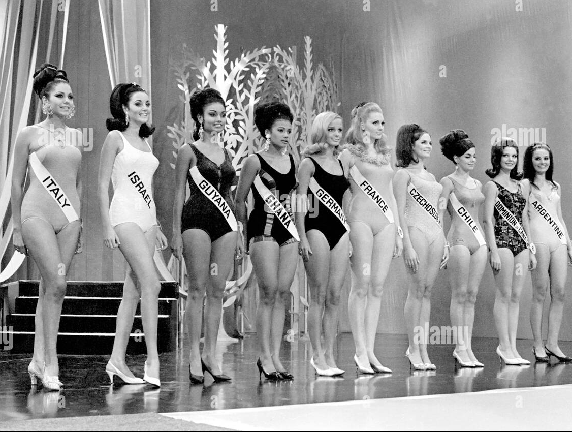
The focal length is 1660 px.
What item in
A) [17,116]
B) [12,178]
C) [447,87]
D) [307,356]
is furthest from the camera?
[447,87]

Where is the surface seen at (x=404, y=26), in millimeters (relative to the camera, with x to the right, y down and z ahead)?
(1176, -1881, 16416)

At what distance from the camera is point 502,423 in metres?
6.04

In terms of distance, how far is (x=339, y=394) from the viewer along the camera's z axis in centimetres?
746

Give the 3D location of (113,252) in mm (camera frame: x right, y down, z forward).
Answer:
(-1603, 338, 15386)

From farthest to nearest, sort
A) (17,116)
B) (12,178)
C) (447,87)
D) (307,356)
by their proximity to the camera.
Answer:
(447,87)
(17,116)
(307,356)
(12,178)

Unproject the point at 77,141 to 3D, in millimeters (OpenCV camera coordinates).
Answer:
(-1044, -373, 8295)

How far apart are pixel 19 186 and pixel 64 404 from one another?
149 cm

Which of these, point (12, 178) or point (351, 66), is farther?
point (351, 66)

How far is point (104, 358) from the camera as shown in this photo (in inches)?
426

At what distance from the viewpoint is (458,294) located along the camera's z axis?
1003 centimetres

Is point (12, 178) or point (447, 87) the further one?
point (447, 87)

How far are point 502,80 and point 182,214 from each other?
7984mm

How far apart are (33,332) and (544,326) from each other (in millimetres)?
5741

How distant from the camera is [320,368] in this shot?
29.3ft

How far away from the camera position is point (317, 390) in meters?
7.72

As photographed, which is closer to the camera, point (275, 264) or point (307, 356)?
point (275, 264)

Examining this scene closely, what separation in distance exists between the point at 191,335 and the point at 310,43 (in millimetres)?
7306

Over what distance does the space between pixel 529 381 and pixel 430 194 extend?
61.3 inches

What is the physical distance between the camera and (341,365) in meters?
10.3

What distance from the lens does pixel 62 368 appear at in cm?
957

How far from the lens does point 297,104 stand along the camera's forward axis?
48.5ft

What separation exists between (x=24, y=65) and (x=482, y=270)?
16.3 ft
